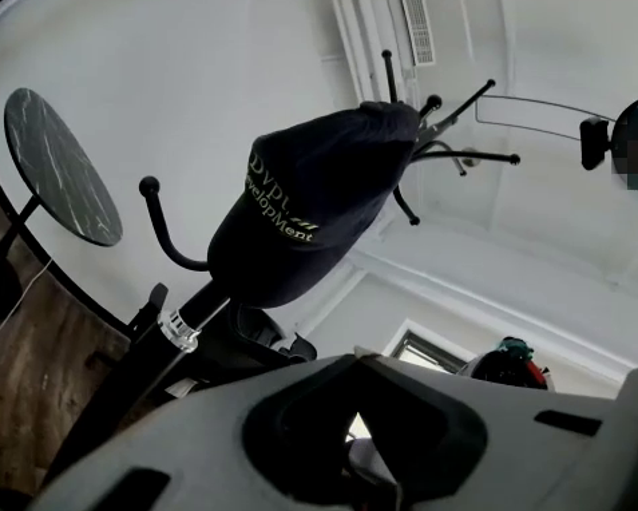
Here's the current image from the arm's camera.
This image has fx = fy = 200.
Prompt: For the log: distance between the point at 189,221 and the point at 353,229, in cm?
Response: About 153.6 cm

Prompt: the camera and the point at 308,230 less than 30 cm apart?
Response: Yes

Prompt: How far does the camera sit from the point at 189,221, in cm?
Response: About 135.4 cm

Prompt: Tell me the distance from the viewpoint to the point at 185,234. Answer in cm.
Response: About 136.5 cm

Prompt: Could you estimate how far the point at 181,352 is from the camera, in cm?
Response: About 19.2 cm

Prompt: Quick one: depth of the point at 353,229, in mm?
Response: About 175 mm

